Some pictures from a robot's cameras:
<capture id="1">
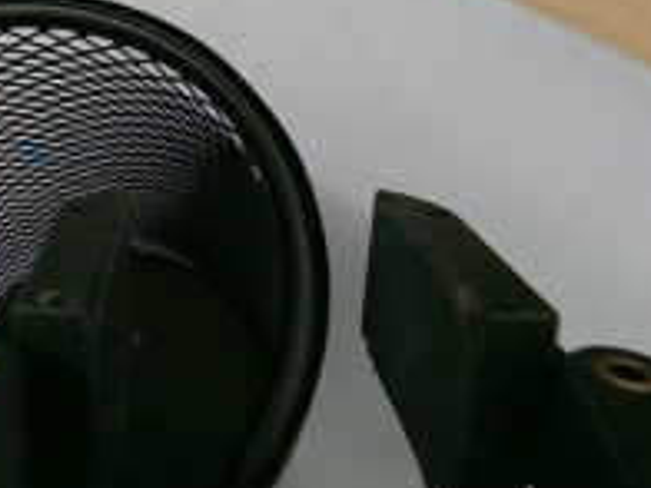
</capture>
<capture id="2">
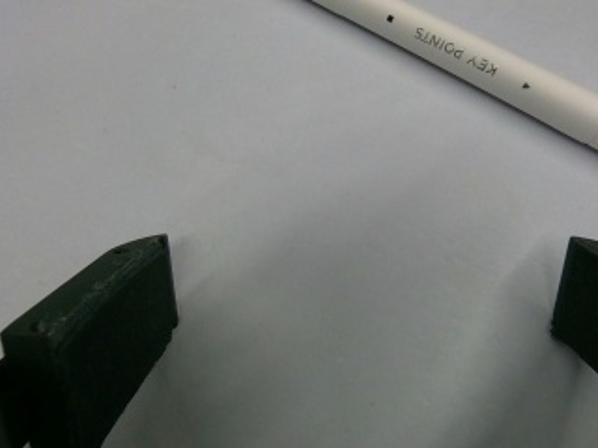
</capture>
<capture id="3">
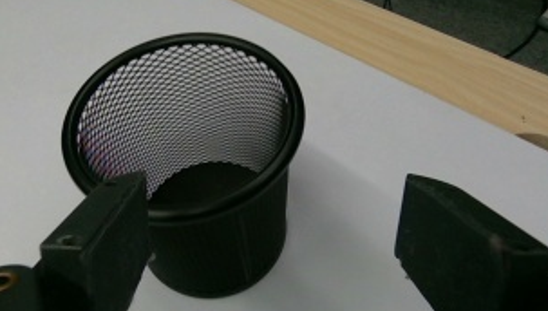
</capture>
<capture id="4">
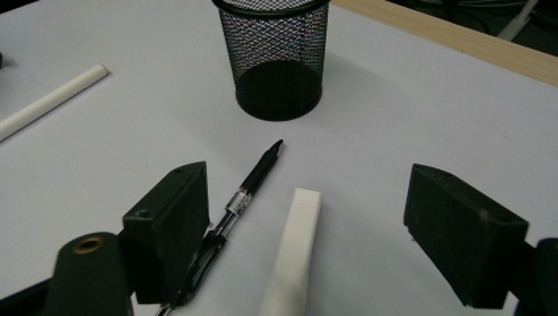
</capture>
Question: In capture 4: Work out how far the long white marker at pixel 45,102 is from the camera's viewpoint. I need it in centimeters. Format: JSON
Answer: {"result_cm": 26.9}

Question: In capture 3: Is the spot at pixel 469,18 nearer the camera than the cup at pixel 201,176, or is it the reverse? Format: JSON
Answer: {"result": "cup at pixel 201,176"}

